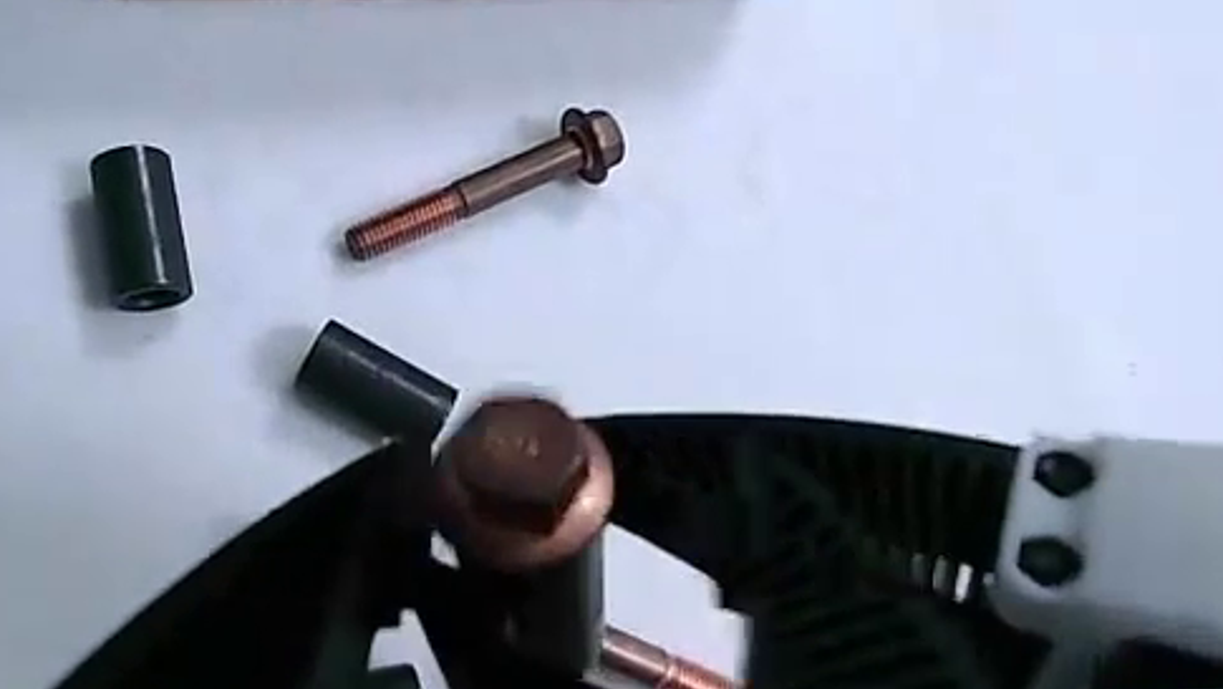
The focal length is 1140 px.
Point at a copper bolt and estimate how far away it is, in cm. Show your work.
Pixel: (588, 145)
Endpoints: (376, 214), (620, 135)
Size in the image = √((620 − 376)² + (214 − 135)²) = 256 px
True size ≈ 6.5 cm
Depth = focal length × true size ÷ size in the image = 1140 × 6.5 ÷ 256 = 28.9 cm
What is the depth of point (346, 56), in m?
0.298
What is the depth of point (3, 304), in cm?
25.4
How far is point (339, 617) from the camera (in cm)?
10.5
